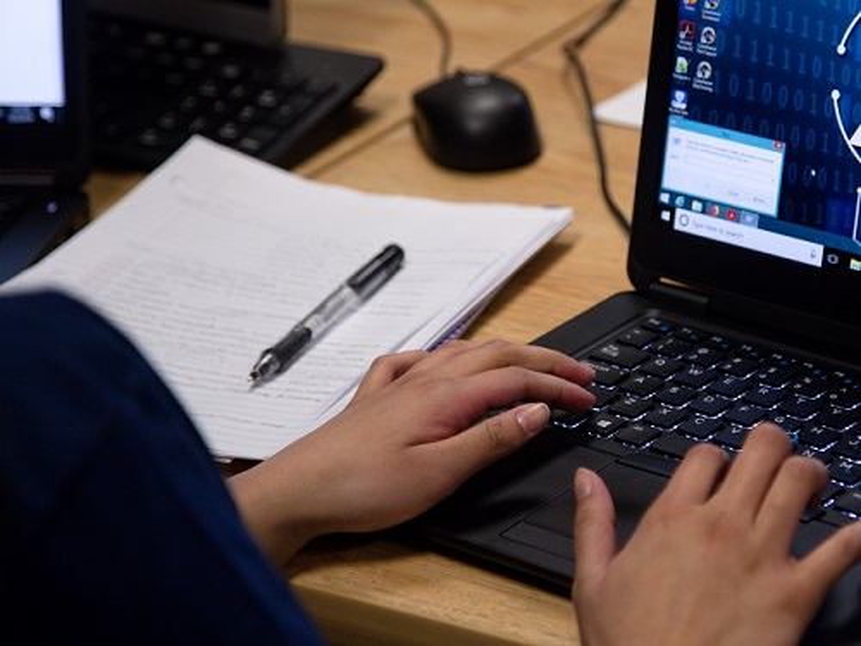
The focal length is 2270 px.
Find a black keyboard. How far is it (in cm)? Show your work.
Pixel: (209, 92)
Edge pixels: (92, 92), (357, 92)
Size in the image = 357 - 92 = 265 px
Actual size ~ 18.4 cm
Distance = focal length * actual size / size in the image = 2270 * 18.4 / 265 = 157.6 cm
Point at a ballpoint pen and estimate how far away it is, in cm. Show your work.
Pixel: (328, 314)
Edge pixels: (250, 381), (402, 248)
Size in the image = sqrt((402 - 250)**2 + (381 - 248)**2) = 202 px
Actual size ~ 11.7 cm
Distance = focal length * actual size / size in the image = 2270 * 11.7 / 202 = 131.5 cm
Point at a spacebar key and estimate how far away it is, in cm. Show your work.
Pixel: (650, 464)
Edge pixels: (619, 459), (675, 467)
Size in the image = sqrt((675 - 619)**2 + (467 - 459)**2) = 57 px
Actual size ~ 2.9 cm
Distance = focal length * actual size / size in the image = 2270 * 2.9 / 57 = 115.5 cm
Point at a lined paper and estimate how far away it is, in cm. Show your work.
Pixel: (271, 273)
Edge pixels: (2, 288), (570, 216)
Size in the image = sqrt((570 - 2)**2 + (288 - 216)**2) = 573 px
Actual size ~ 34.6 cm
Distance = focal length * actual size / size in the image = 2270 * 34.6 / 573 = 137.1 cm
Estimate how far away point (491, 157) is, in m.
1.500
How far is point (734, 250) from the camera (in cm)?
124.8
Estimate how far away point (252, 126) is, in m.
1.526
